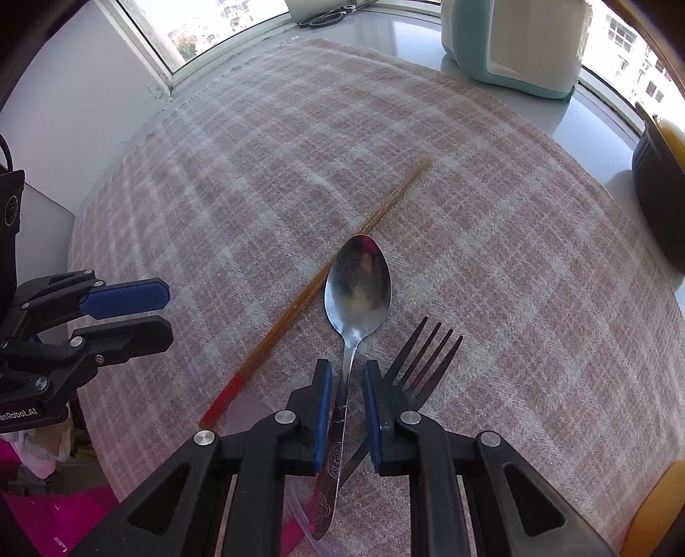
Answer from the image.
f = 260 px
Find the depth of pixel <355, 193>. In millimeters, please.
Approx. 153 mm
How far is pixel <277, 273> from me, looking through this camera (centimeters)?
Approx. 14.9 cm
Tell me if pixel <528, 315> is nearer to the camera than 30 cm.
Yes
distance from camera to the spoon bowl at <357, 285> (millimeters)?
Approx. 131 mm
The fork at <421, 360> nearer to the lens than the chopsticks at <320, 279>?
Yes
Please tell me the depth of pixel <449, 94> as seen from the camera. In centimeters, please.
Approx. 16.5 cm
